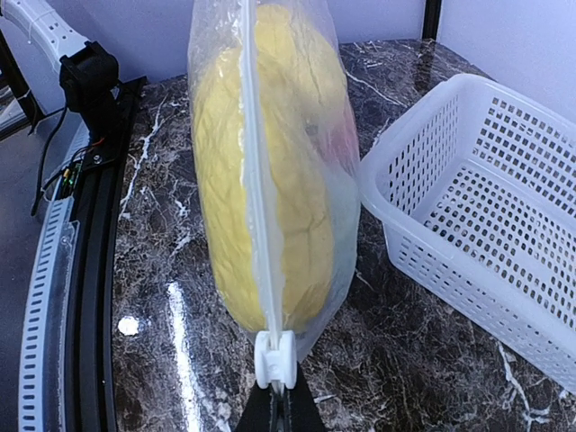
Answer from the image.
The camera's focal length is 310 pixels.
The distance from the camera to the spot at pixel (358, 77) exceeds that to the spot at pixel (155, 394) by 11.1 in.
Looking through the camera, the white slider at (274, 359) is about 3.1 in away.
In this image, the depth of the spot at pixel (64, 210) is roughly 13.9 in.
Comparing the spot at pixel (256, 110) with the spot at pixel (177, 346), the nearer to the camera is the spot at pixel (256, 110).
